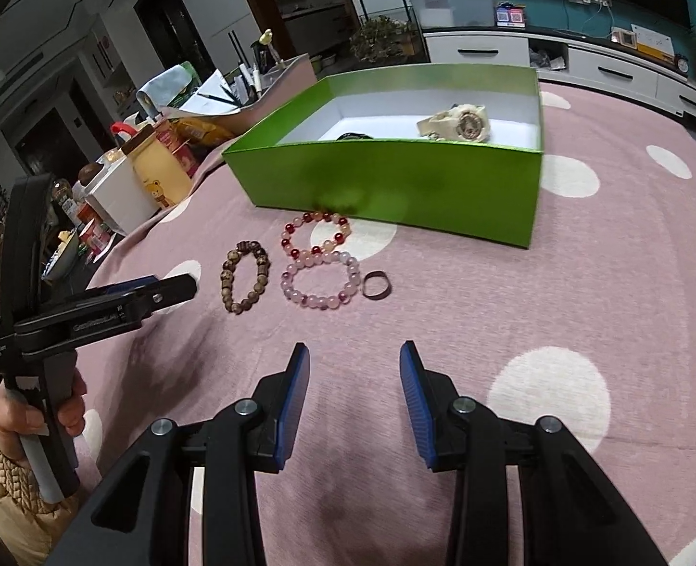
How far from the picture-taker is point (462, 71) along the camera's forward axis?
249 mm

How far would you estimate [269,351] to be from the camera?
0.190m

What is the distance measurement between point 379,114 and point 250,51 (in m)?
2.688

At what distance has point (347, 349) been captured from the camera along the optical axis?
0.572 ft

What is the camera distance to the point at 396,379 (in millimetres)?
154

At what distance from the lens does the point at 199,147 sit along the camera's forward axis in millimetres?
464

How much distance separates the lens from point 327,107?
0.357 m

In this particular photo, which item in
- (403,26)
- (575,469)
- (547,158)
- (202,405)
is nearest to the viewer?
(575,469)

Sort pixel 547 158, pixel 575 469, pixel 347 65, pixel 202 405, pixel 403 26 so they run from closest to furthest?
pixel 575 469
pixel 202 405
pixel 547 158
pixel 403 26
pixel 347 65

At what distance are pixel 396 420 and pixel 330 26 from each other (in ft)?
12.938

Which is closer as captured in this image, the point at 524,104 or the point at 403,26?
the point at 524,104

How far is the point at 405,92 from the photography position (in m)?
0.308

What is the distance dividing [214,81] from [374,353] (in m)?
0.612

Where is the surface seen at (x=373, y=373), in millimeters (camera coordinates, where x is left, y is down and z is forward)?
(-14, 51, 160)

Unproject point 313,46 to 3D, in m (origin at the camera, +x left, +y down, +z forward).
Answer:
(0.402, -2.598, 2.492)

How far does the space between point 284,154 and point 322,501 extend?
0.777ft

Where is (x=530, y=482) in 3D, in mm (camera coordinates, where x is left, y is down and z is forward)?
(-48, 54, 54)

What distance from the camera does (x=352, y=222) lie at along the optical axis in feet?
0.793

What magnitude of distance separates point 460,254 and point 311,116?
278 millimetres

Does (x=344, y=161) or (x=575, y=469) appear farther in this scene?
(x=344, y=161)

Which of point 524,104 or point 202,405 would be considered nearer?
point 202,405

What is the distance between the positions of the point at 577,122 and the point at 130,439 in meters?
0.578

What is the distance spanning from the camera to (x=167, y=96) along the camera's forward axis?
48.1 cm
